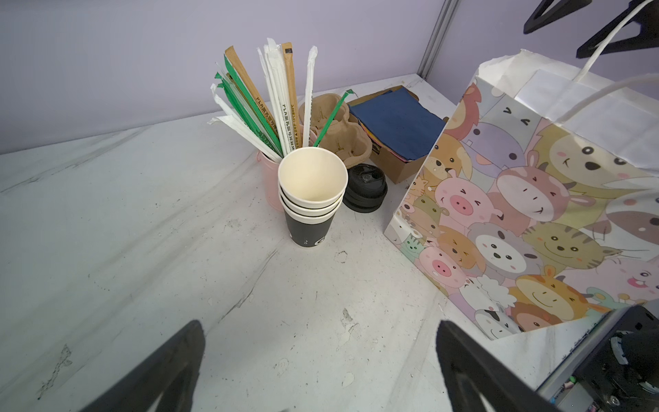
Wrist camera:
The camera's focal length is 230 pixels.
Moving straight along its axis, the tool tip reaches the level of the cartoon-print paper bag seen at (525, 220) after 5.1 inches.
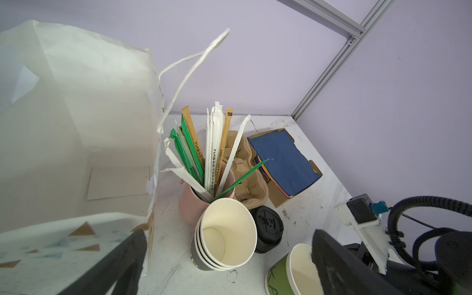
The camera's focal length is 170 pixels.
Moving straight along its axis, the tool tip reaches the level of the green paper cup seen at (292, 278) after 3.3 inches.
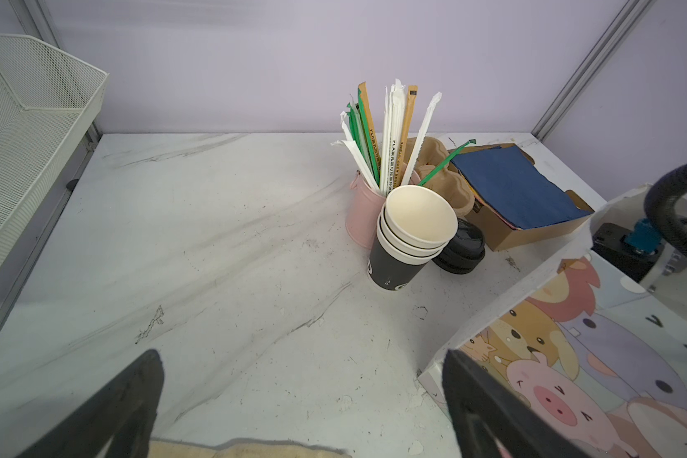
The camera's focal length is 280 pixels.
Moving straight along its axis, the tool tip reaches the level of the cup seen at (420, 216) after 10.1 inches.
